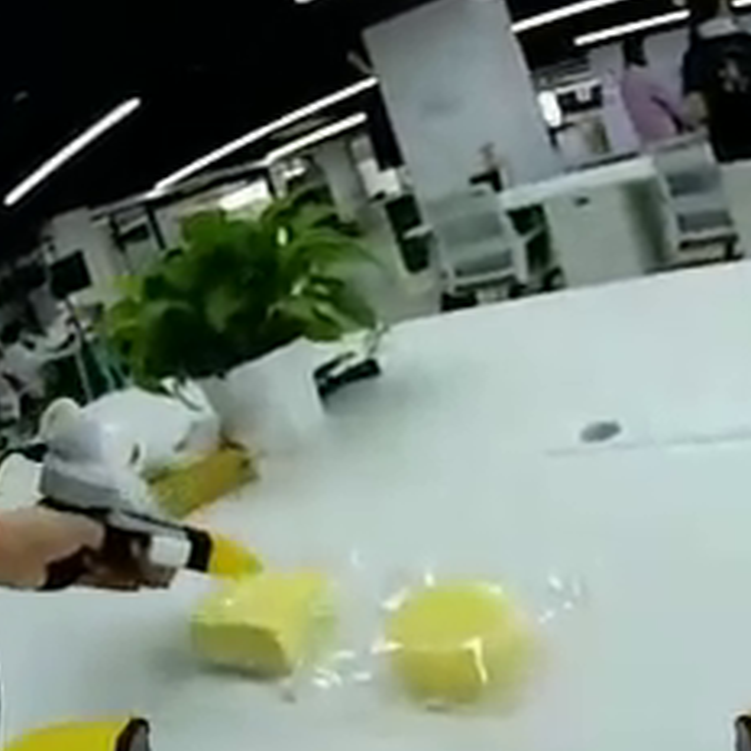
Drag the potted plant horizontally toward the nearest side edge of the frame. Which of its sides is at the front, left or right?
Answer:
Left
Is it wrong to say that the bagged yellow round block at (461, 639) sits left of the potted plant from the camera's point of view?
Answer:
Yes
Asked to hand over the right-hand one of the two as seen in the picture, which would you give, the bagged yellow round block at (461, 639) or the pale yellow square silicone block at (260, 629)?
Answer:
The bagged yellow round block
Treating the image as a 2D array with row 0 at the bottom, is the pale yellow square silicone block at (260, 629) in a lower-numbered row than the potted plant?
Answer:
Yes
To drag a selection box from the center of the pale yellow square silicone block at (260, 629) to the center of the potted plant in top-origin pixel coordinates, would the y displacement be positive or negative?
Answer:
Negative
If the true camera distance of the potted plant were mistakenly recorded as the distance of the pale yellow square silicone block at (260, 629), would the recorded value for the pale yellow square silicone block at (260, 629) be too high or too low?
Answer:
Too high
